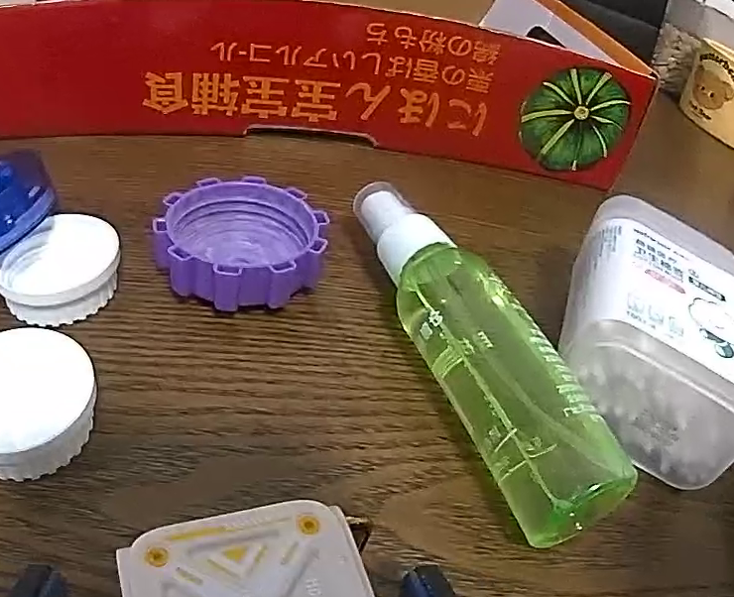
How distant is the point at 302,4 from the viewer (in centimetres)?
22.9

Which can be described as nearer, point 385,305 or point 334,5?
point 385,305

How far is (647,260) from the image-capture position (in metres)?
0.178

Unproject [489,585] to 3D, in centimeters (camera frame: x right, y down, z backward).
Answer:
(3.2, 6.6, -13.4)

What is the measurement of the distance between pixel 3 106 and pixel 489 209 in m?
0.223

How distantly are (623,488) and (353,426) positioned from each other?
0.073 m

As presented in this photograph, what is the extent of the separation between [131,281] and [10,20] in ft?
0.453

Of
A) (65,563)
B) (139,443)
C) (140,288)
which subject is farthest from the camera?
(140,288)

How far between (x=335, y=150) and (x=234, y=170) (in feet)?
0.167

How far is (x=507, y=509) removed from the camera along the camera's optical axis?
15.1 centimetres

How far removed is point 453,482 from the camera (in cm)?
15.4

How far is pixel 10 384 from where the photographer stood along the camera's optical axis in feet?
0.424

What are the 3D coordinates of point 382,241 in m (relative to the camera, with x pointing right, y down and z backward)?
(0.005, -0.018, -0.196)

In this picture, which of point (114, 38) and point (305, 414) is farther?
point (114, 38)

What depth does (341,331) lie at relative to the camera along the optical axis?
0.187 meters

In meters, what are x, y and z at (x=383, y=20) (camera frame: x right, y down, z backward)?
(0.012, -0.116, -0.238)

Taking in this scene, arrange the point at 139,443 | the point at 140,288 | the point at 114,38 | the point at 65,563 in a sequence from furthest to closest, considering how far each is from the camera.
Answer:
1. the point at 114,38
2. the point at 140,288
3. the point at 139,443
4. the point at 65,563

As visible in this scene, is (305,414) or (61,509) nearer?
(61,509)

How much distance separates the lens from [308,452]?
0.152m

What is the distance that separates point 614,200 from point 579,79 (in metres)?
0.089

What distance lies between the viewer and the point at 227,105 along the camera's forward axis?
0.259 meters

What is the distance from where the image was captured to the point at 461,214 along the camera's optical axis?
256 millimetres

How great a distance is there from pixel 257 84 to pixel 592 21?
15.28 inches
